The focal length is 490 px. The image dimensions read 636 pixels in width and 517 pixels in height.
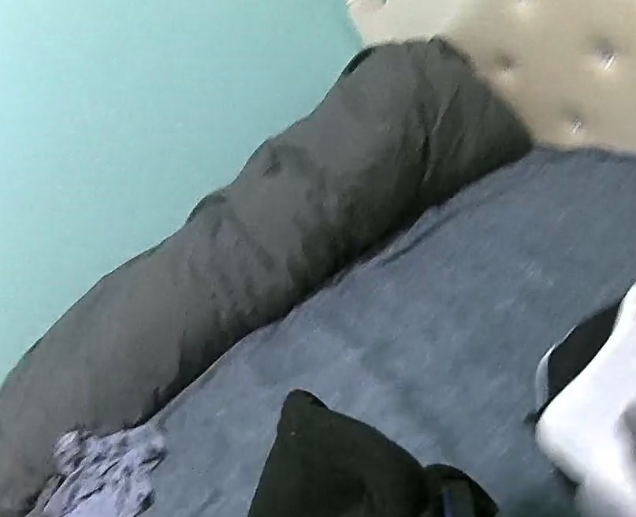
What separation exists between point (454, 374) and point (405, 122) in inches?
14.87

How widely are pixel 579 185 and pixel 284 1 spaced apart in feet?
2.444

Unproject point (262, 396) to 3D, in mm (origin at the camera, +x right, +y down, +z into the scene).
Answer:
(-67, 156, 544)

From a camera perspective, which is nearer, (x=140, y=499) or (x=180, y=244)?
(x=140, y=499)

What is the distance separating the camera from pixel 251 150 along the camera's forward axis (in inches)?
38.94

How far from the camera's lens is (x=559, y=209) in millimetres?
492

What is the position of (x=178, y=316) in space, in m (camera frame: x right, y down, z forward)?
(-0.201, 0.074, 0.678)

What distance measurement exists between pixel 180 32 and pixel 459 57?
57.4 centimetres

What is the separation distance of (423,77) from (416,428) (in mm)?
492

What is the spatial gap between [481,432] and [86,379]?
1.988 ft

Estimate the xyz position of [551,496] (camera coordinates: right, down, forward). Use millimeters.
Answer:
(137, 138, 240)

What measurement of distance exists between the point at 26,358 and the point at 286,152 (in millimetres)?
639

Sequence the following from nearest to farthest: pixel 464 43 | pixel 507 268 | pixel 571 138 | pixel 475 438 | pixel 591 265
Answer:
pixel 475 438 < pixel 591 265 < pixel 507 268 < pixel 571 138 < pixel 464 43

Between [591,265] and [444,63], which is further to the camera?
[444,63]

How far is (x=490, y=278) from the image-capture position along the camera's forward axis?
471 millimetres

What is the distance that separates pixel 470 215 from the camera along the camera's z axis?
600 millimetres

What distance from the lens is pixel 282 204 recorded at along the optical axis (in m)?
0.671

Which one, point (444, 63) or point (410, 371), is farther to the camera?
point (444, 63)

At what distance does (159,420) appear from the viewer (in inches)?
25.54

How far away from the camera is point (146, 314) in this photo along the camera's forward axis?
69.3 centimetres

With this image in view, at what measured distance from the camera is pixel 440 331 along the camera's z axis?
1.479 feet

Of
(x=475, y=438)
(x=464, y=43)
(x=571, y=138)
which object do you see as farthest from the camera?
(x=464, y=43)

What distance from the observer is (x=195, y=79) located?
94.1cm
